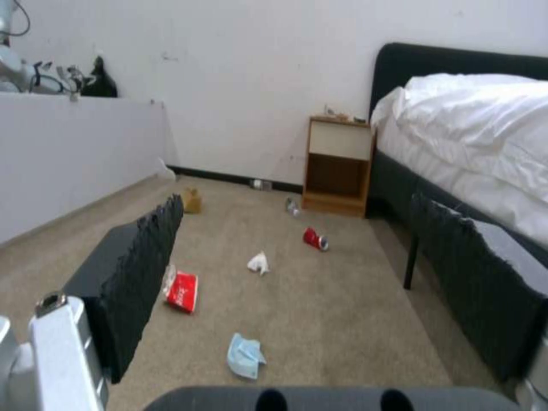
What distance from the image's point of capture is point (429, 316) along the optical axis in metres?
0.931

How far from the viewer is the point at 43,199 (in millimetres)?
1132

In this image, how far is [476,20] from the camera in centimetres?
172.9

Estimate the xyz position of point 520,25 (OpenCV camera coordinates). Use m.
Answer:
(1.529, -0.836, 1.709)

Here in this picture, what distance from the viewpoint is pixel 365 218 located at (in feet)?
5.573

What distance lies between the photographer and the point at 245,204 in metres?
1.715

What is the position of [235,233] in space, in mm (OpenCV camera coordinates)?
(-186, 103, 1332)

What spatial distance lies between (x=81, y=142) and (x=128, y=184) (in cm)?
40.5

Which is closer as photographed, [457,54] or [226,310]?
[226,310]

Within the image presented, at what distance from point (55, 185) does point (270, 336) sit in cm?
107.4

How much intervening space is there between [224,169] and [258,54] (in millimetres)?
665

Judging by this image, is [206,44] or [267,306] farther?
[206,44]

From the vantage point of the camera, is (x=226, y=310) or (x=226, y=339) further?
(x=226, y=310)

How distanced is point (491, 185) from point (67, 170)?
1.563 meters

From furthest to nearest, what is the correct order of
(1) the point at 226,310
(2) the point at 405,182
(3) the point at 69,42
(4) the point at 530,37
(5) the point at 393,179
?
1. (3) the point at 69,42
2. (4) the point at 530,37
3. (5) the point at 393,179
4. (2) the point at 405,182
5. (1) the point at 226,310

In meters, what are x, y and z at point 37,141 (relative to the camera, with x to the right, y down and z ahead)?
(-0.939, -0.188, 1.089)

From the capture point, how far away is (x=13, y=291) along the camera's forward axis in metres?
0.820

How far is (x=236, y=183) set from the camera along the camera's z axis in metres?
2.095

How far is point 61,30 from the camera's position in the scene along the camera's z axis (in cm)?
207.4

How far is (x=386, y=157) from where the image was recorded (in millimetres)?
1449

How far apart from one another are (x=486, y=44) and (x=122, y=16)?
248.9 cm

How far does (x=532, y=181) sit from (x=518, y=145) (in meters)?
0.066

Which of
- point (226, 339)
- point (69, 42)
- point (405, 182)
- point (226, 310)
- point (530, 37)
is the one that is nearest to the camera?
point (226, 339)
